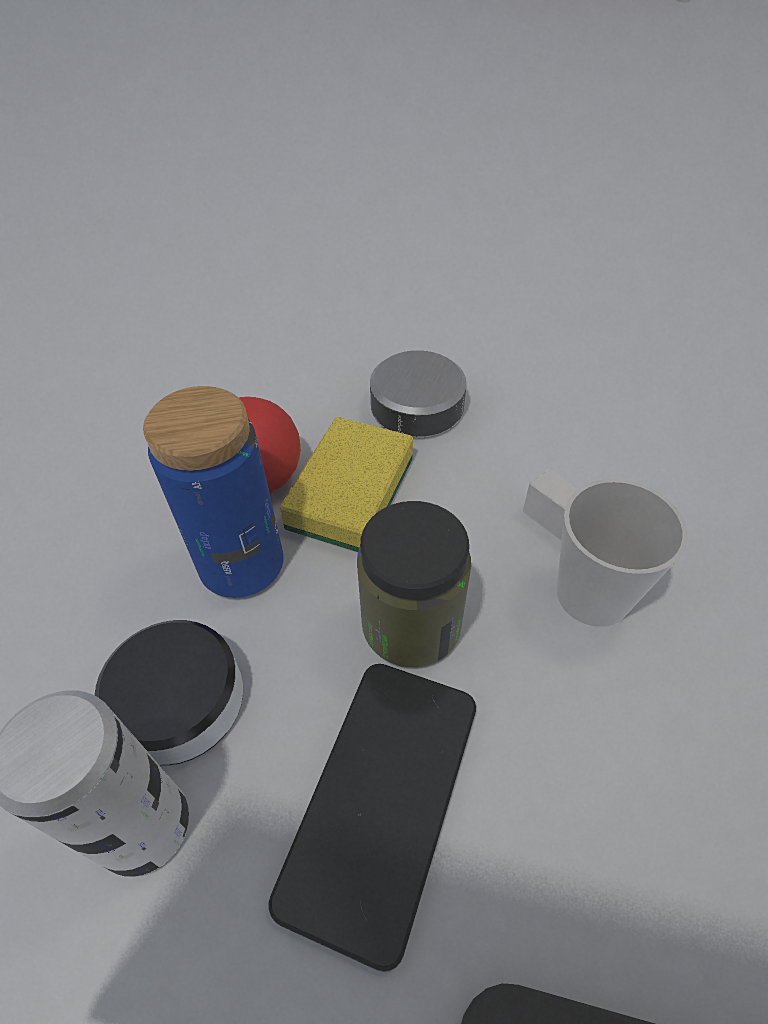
[request] Given 40 inches, is the sponge @ (347, 482) nearer the camera than that?
[reply] yep
[request] Give me the range from the camera to the can @ (173, 689). (in inches) A rough figure will do.
[reply] 15 inches
[request] Quick one: depth of the jar @ (216, 488)? (in inches) A rough figure will do.
[reply] 15 inches
[request] From where the camera is, is the surface at (639, 1) the more distant one compared to the phone @ (375, 818)?
[reply] yep
